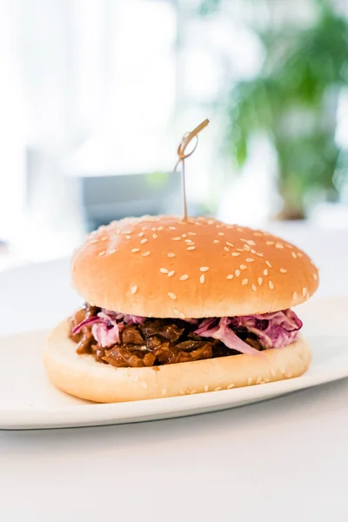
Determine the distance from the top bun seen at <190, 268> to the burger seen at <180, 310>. 2.0 centimetres
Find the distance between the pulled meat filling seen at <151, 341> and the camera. 41.8 centimetres
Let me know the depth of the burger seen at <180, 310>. 40.7 centimetres
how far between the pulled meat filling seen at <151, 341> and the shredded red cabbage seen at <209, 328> 2.7 centimetres
